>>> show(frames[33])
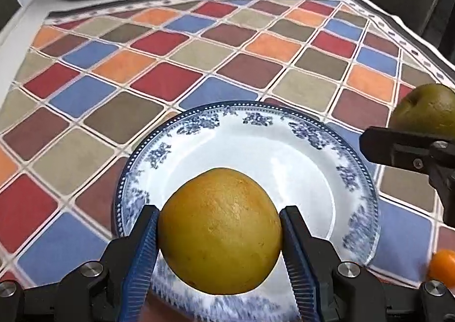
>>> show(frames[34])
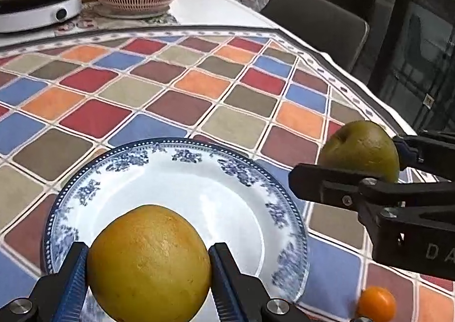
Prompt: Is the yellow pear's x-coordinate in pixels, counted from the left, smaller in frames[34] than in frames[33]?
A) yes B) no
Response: A)

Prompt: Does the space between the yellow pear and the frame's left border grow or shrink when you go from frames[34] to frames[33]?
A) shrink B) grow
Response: B)

